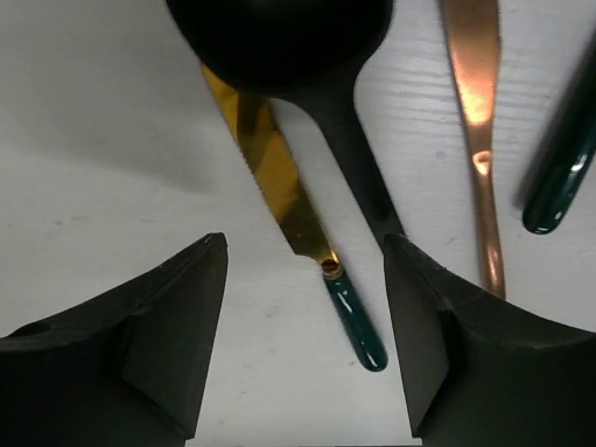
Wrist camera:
Input: When the copper knife at (474, 70) is pulled away from the gold knife at (282, 193), which side of the copper knife at (474, 70) goes last, left or right?
Output: left
Input: Which direction, left or right from the camera's perspective, does the gold knife at (282, 193) travel if someone pushes it directly away from the copper knife at (474, 70)?
Output: left
